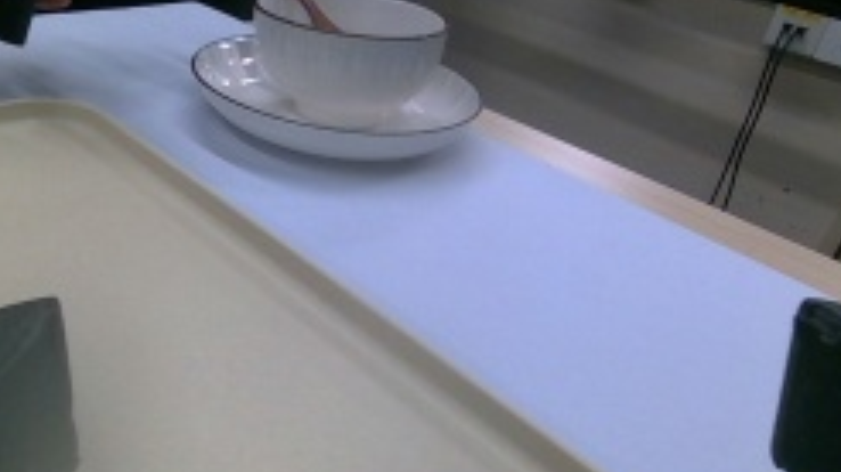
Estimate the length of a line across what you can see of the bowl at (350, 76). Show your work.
True size: about 10.4 cm
Edges: (257, 49), (437, 69)
Apparent size = sqrt((437 - 257)^2 + (69 - 49)^2) = 181 px
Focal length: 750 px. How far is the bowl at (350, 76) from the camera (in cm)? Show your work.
Depth = focal length * true size / apparent size = 750 * 10.4 / 181 = 43.1 cm
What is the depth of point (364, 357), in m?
0.27
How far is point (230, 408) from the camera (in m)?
0.24
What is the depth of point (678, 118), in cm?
148.7
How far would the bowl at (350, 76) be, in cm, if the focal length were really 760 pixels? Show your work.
Depth = focal length * true size / apparent size = 760 * 10.4 / 181 = 43.7 cm
